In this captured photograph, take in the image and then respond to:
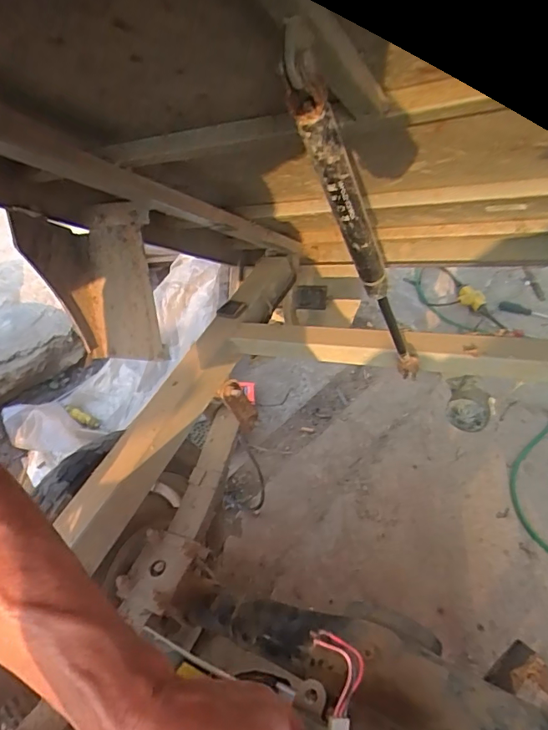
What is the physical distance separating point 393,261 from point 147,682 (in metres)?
0.81

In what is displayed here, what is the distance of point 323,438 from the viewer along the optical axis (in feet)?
3.99

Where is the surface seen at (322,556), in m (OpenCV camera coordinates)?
(0.101, 0.394, 0.979)

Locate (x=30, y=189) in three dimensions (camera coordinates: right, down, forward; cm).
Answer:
(-32.8, -23.7, 64.2)

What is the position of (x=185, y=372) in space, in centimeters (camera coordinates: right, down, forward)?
(-12.4, 1.1, 66.4)

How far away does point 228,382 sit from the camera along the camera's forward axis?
699 millimetres

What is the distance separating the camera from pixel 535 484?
1112 mm

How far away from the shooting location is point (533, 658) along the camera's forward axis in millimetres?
588

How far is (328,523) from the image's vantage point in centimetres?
103.7

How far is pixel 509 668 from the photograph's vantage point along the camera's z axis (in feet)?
1.94

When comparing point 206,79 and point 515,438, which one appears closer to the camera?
point 206,79

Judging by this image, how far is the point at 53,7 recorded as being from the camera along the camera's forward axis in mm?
290

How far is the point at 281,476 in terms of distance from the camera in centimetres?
114.1

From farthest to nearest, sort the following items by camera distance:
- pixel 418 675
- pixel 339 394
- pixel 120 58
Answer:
1. pixel 339 394
2. pixel 418 675
3. pixel 120 58

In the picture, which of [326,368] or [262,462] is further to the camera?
[326,368]

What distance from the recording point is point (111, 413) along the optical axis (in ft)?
4.05

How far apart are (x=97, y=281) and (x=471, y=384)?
1.758 ft

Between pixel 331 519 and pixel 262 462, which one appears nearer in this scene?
pixel 331 519

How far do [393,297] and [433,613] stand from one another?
1.04 m

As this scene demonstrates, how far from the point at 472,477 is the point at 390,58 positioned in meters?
1.00

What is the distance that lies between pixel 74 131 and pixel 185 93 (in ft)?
0.44

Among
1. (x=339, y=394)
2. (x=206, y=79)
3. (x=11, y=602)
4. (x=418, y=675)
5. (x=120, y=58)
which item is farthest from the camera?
(x=339, y=394)

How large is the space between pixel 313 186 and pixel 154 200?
0.21 meters
